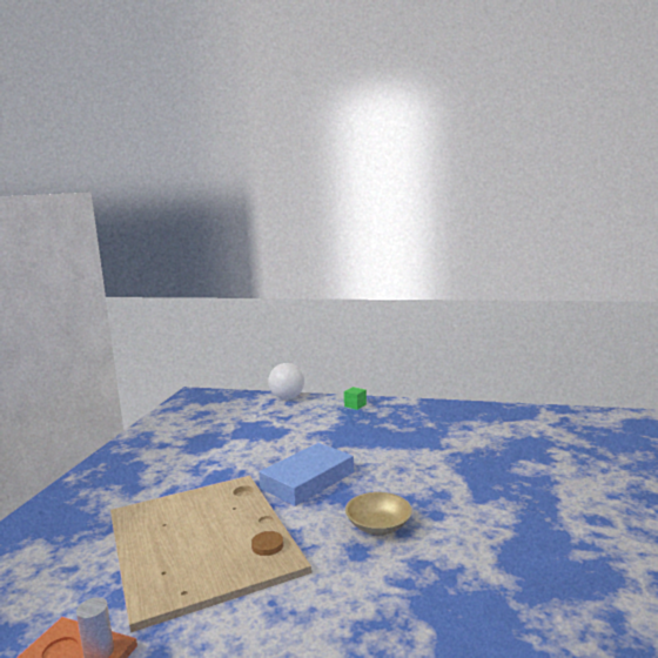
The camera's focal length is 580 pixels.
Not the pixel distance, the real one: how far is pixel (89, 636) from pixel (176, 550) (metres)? about 0.16 m
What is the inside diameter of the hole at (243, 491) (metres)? about 0.03 m
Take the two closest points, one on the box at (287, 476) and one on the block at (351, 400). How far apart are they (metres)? about 0.19 m
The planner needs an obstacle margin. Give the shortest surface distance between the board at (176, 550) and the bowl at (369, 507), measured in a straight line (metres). about 0.06 m
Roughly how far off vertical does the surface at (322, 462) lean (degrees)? about 90 deg
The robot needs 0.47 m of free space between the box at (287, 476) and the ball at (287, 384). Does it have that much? no
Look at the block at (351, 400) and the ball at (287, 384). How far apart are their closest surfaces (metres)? about 0.08 m
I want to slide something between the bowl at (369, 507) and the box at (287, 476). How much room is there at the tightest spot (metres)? about 0.07 m
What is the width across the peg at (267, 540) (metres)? about 0.03 m
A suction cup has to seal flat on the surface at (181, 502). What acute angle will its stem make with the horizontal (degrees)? about 90 deg
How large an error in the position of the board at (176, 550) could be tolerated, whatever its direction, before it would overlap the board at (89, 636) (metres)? about 0.01 m
